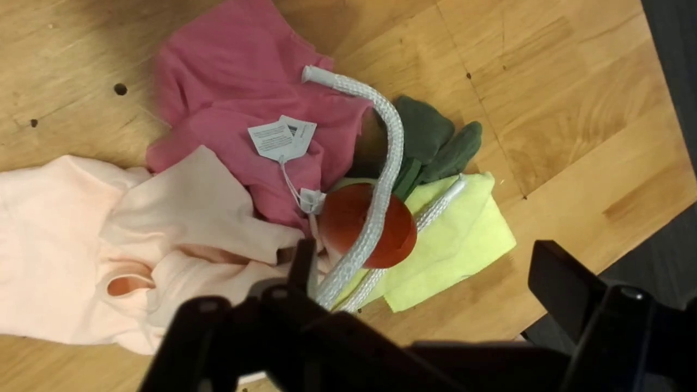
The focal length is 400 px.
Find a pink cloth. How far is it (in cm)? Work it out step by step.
Pixel: (228, 103)
Opposite edges: (155, 62), (354, 146)
Apparent size = √((354 − 155)² + (146 − 62)²) = 216 px
Real size ≈ 17.5 cm
Distance from the camera = focal length × real size ÷ apparent size = 400 × 17.5 ÷ 216 = 32.4 cm
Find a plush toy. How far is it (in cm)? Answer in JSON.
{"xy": [401, 235], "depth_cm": 31.1}
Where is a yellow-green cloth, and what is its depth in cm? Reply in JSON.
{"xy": [463, 240], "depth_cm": 37.7}
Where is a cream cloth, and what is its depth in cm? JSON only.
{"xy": [54, 245], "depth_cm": 32.7}
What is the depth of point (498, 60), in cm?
41.6
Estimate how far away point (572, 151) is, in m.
0.46
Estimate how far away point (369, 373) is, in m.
0.08
